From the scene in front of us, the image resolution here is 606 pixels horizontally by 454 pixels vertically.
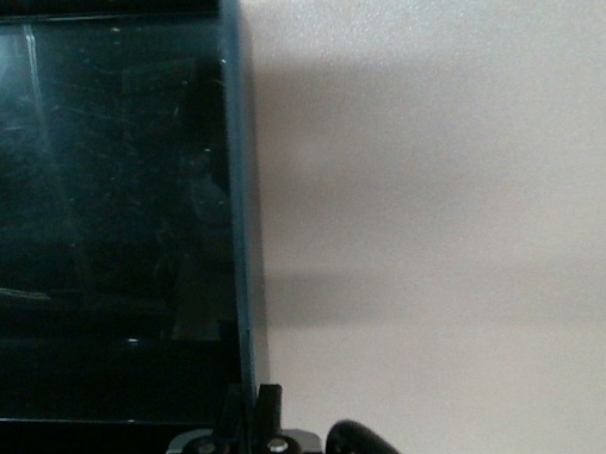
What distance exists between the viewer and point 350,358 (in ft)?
0.818

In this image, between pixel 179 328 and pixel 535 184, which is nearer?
pixel 535 184

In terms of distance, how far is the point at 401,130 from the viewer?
20.5 centimetres

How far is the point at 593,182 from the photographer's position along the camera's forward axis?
21.4 cm

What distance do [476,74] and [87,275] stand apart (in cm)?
20.8

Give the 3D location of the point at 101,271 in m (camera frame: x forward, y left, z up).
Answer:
(0.233, 0.104, -0.023)

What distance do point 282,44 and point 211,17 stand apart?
31 millimetres

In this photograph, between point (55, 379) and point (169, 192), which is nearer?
point (169, 192)

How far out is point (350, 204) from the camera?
0.218 m

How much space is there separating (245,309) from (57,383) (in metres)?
0.171

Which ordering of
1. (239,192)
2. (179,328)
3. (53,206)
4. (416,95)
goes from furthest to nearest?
(179,328), (53,206), (416,95), (239,192)

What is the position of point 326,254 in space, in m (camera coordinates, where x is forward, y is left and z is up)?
(0.227, -0.011, -0.014)

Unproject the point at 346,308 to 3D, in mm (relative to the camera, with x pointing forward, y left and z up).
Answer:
(238, -22, -42)

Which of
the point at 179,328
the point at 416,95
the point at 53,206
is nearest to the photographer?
the point at 416,95

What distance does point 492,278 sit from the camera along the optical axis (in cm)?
23.1

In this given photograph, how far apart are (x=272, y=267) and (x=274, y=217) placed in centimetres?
2.6

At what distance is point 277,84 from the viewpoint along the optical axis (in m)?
0.199

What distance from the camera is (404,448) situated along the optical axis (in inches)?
10.82

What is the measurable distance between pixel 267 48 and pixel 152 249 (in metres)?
0.111

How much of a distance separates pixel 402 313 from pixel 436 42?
0.129 metres

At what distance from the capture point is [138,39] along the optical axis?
195mm

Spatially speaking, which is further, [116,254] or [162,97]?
[116,254]

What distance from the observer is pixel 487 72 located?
19.6 centimetres
